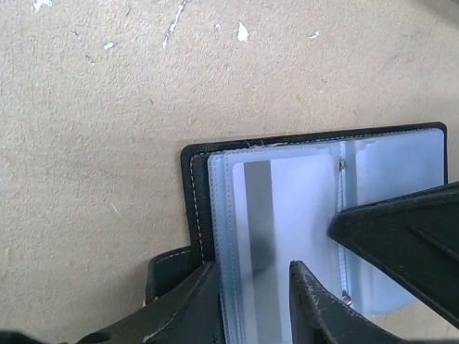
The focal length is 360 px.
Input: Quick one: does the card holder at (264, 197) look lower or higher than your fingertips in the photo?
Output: Higher.
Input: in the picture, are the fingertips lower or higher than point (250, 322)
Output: Higher.
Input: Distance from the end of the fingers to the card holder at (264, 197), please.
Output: 0.032 m.
